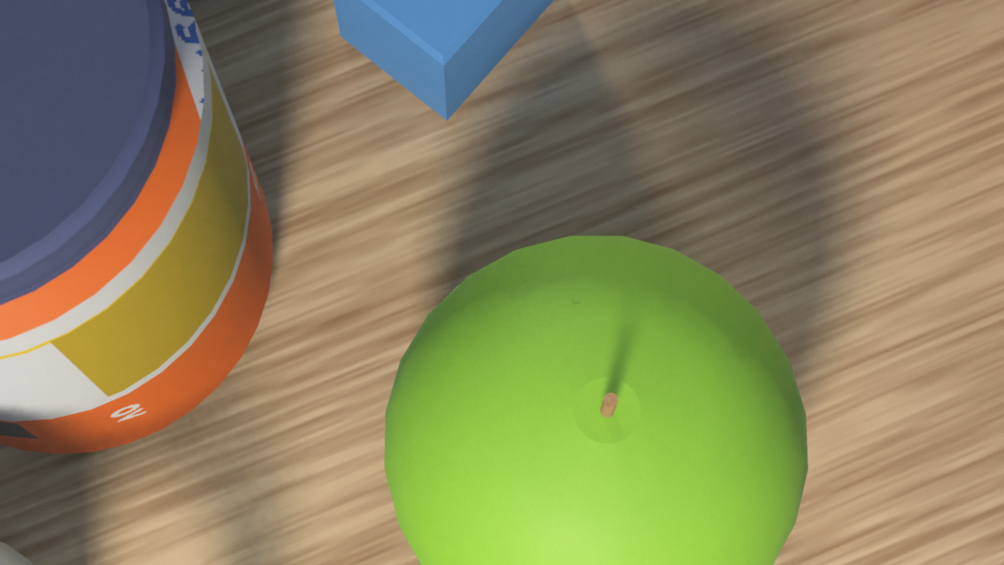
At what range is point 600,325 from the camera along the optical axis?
0.34 m

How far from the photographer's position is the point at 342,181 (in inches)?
16.54

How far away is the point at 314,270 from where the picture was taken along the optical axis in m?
0.41

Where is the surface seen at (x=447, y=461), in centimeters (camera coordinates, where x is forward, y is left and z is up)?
(33.8, 1.0, -3.3)

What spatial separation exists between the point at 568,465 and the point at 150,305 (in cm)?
7.9

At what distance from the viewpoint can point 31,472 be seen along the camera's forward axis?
403mm

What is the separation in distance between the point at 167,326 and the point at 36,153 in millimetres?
65

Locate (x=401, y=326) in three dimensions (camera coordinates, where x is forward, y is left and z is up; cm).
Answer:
(41.2, 2.2, -1.0)

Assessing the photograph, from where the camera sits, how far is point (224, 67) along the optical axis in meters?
0.43

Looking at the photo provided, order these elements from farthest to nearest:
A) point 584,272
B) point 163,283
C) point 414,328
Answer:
point 414,328
point 584,272
point 163,283

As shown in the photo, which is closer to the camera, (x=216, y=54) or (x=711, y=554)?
(x=711, y=554)

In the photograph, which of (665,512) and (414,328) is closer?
(665,512)

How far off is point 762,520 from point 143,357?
11.9cm

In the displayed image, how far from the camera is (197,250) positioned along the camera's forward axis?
331 mm

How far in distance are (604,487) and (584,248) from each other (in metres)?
0.05

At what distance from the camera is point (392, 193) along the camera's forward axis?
420 mm

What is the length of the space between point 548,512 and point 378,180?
0.12 m

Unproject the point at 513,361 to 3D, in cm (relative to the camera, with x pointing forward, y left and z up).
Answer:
(33.5, -0.2, -1.4)

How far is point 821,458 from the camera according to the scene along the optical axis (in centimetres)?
40.6

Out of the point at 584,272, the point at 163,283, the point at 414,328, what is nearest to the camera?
the point at 163,283

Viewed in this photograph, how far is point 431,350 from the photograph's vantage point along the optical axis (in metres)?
0.35

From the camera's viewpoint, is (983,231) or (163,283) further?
(983,231)

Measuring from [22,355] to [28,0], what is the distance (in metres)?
0.06
